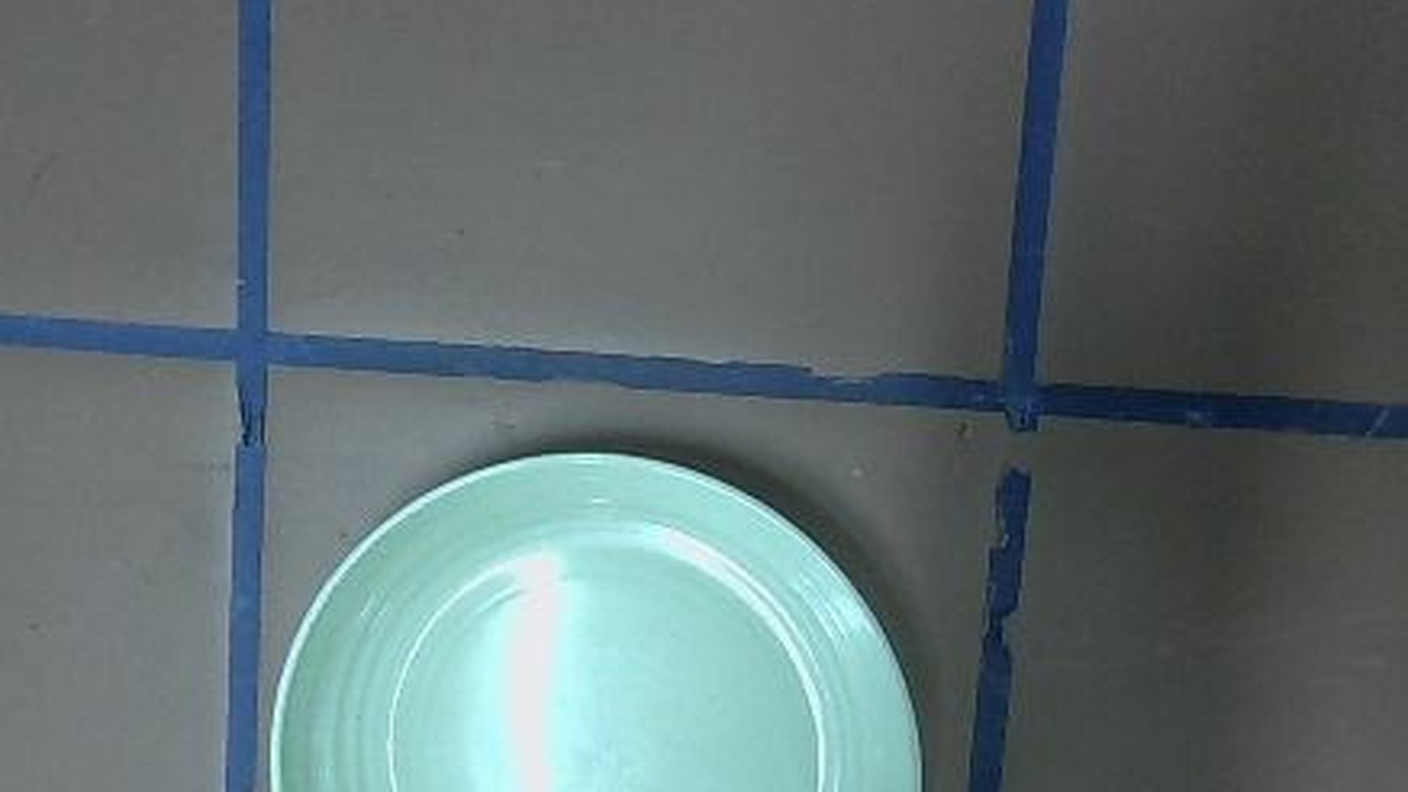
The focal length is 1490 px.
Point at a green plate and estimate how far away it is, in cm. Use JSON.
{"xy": [597, 771], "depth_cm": 48.4}
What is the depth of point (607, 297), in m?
0.467
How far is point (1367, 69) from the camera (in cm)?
43.6
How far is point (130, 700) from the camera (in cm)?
50.0
